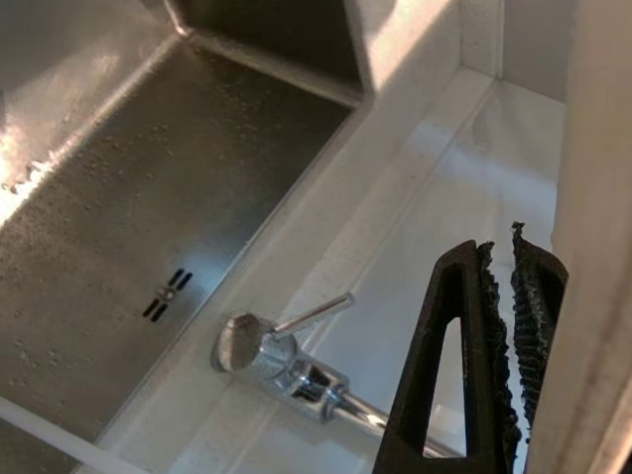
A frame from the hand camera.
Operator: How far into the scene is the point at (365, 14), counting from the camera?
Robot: approx. 21.3 in
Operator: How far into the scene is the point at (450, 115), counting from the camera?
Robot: approx. 28.1 in
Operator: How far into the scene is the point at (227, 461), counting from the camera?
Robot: approx. 22.1 in
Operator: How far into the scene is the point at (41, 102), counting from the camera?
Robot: approx. 23.6 in
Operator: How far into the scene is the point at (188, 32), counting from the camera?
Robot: approx. 26.7 in
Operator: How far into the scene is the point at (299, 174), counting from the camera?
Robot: approx. 23.2 in
